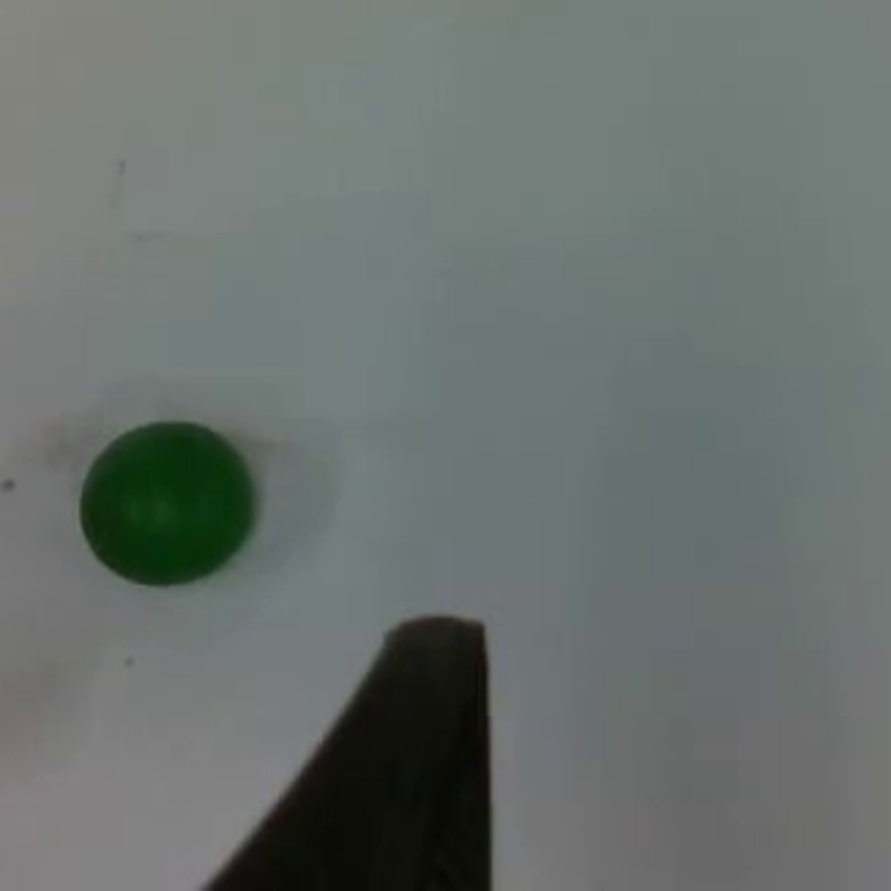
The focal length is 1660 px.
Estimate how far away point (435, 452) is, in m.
0.478
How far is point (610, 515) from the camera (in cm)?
47.0
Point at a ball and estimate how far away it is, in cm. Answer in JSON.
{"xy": [168, 501], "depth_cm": 43.1}
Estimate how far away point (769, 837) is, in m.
0.427
